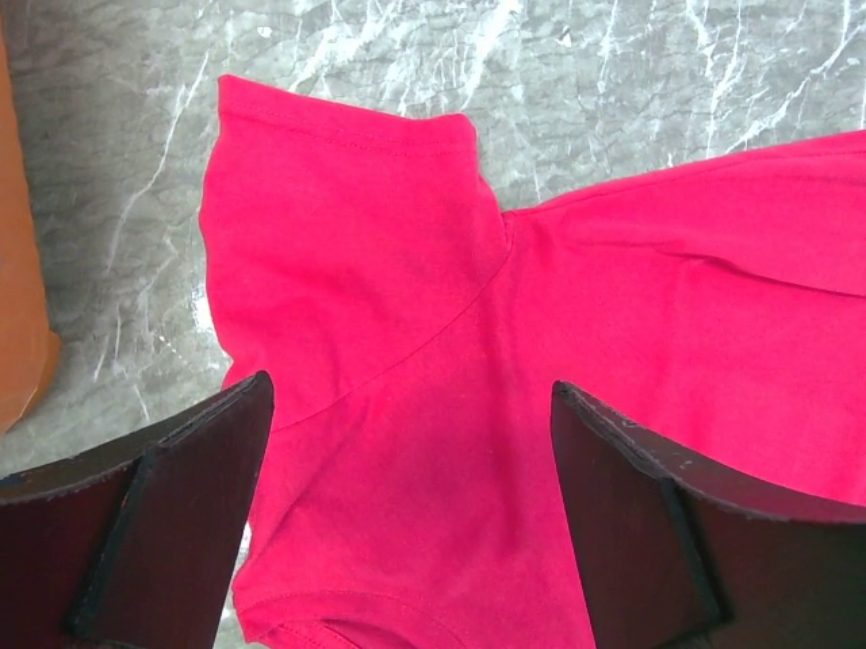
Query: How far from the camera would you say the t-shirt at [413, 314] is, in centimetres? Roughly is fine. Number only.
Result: 29
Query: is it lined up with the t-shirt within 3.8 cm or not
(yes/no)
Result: no
